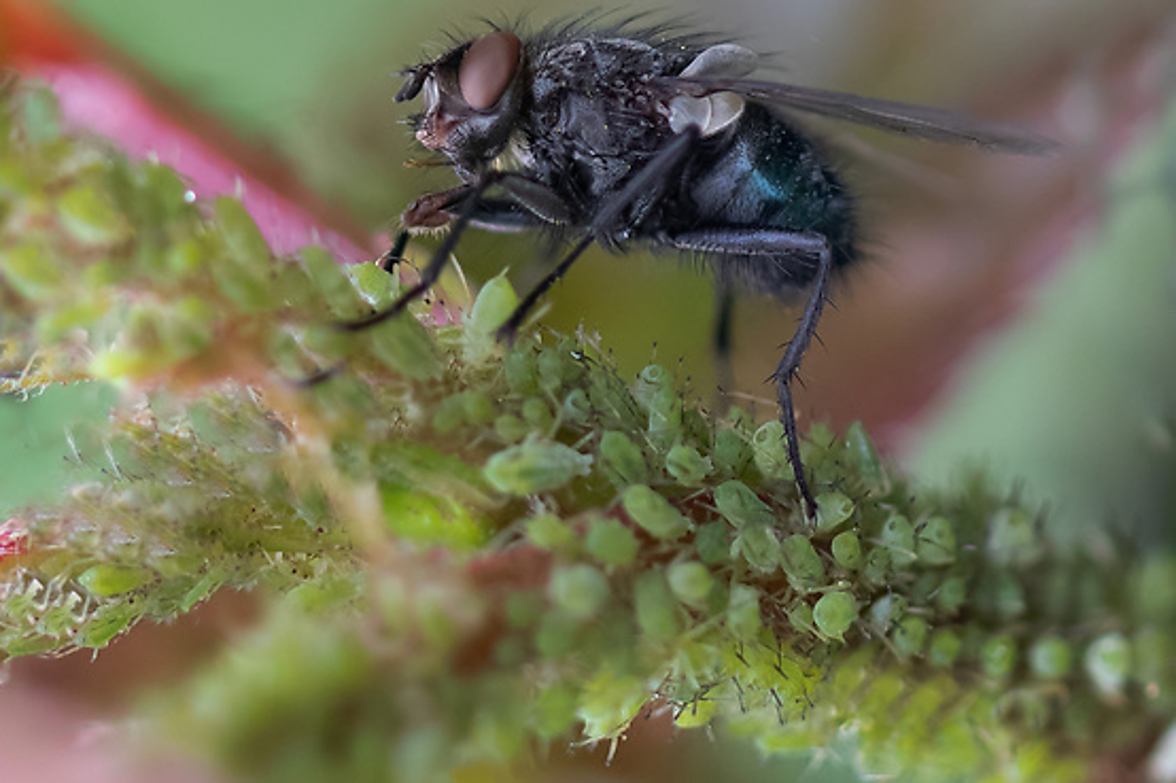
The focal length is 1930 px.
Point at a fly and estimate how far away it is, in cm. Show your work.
Pixel: (654, 166)
Endpoints: (412, 122), (1043, 147)
Span in the image = sqrt((1043 - 412)^2 + (147 - 122)^2) = 631 px
Actual span ≈ 1.1 cm
Distance = focal length * actual span / span in the image = 1930 * 1.1 / 631 = 3.4 cm
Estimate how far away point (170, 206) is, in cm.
2.4
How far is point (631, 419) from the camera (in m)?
0.026
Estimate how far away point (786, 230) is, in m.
0.033
